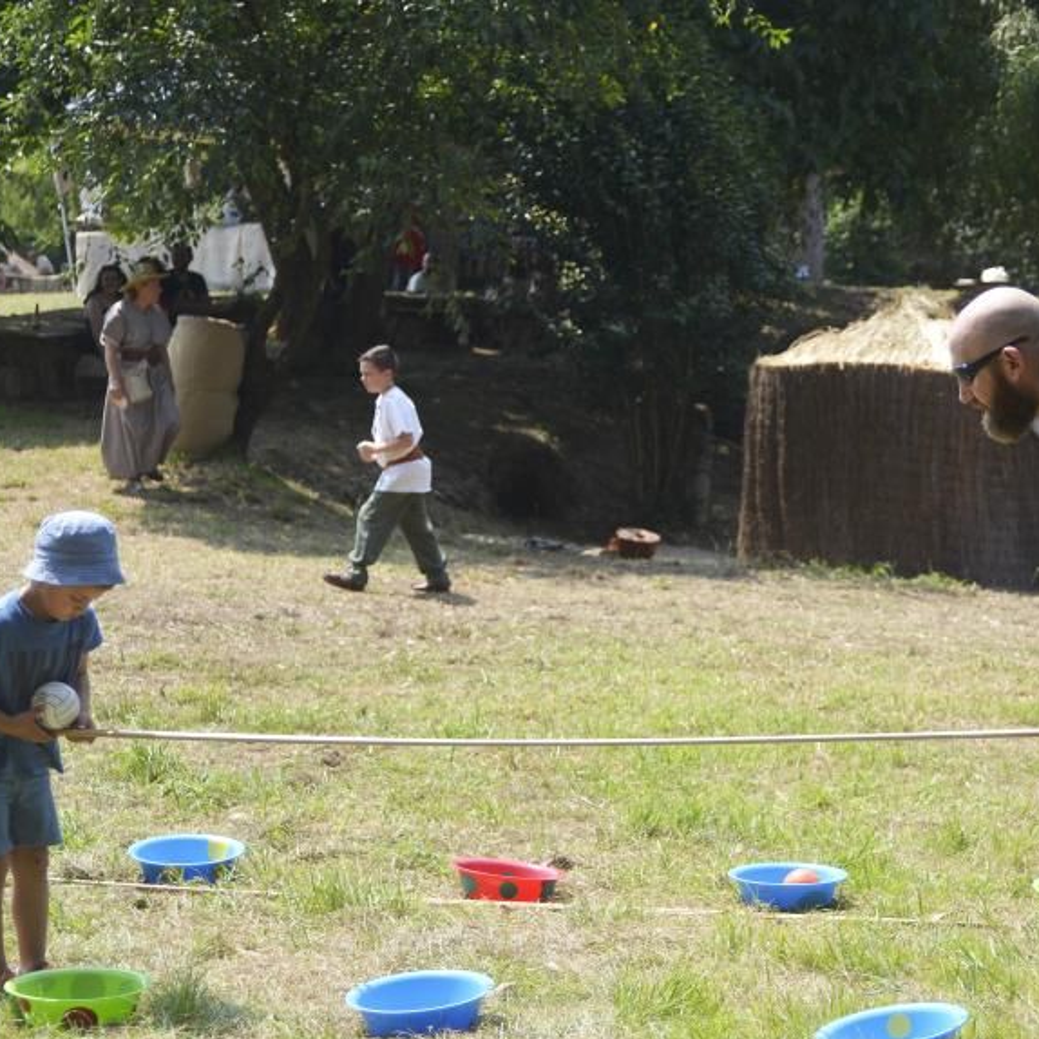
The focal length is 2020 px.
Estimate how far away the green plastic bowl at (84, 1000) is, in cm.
536.3
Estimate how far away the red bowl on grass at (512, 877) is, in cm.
682.0
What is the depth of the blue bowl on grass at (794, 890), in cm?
668.8
